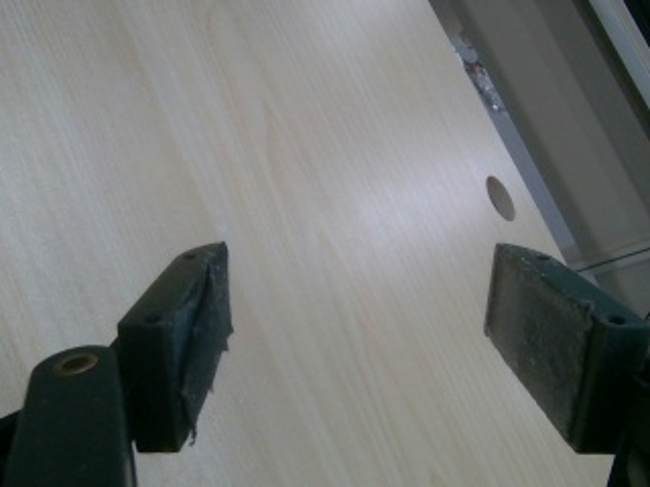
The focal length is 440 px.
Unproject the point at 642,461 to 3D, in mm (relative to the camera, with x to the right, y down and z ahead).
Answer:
(47, 32, 66)

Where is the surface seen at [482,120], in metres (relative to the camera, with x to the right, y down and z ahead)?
(0.177, -0.138, 0.498)

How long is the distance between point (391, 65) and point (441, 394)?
0.925 ft

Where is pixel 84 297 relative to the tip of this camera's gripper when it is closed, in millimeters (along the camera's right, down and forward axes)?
(-96, 13, 49)

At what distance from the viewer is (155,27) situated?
23.1cm

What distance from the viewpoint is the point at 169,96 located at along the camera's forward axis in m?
0.221

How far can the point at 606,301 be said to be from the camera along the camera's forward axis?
7.4cm

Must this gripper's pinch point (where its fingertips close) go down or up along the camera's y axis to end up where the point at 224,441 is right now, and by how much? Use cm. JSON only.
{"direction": "down", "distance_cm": 7.3}

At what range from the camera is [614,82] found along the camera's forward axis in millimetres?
1289

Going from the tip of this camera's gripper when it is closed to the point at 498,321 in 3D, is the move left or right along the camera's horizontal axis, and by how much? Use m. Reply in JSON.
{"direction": "right", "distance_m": 0.033}

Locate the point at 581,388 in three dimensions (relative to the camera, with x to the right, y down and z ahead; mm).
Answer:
(42, 24, 72)

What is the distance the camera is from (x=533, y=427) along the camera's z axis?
33.4 centimetres

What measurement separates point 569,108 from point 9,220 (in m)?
1.577

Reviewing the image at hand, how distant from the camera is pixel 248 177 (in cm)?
23.6

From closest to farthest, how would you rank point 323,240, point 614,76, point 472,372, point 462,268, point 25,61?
point 25,61 → point 323,240 → point 472,372 → point 462,268 → point 614,76

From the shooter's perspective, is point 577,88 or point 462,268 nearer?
point 462,268

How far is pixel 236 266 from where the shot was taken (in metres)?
0.211

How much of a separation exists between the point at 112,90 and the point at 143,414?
0.581ft

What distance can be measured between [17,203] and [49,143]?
0.099 feet

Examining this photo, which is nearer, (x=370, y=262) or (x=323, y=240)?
(x=323, y=240)

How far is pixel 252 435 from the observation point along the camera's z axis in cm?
18.6

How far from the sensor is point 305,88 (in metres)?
0.299

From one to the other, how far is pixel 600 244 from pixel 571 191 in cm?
18.7

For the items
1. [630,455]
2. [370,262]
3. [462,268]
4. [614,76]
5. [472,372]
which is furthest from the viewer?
[614,76]

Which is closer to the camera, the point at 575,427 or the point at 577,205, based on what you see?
the point at 575,427

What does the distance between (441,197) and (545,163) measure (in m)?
1.294

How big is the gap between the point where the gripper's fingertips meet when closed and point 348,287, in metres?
0.145
